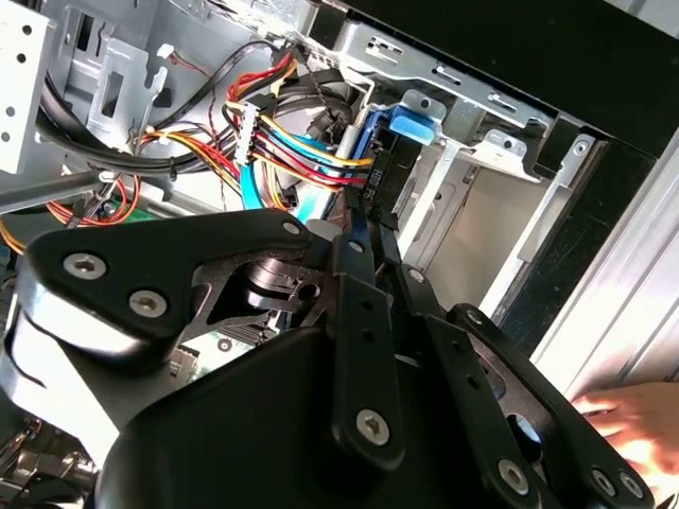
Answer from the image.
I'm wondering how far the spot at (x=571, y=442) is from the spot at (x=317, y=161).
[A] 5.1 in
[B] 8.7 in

A

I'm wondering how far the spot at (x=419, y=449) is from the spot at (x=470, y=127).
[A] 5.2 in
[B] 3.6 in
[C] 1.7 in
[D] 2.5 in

A

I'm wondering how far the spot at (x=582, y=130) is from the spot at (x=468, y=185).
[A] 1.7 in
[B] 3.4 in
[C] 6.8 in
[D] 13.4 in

C

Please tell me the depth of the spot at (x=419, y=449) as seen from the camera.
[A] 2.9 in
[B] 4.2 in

A

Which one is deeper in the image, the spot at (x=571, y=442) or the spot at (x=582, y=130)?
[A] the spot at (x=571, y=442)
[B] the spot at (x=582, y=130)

B

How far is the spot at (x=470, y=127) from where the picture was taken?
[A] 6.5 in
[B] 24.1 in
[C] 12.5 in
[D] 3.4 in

A

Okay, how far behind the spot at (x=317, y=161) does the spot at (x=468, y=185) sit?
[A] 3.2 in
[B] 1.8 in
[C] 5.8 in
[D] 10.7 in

C

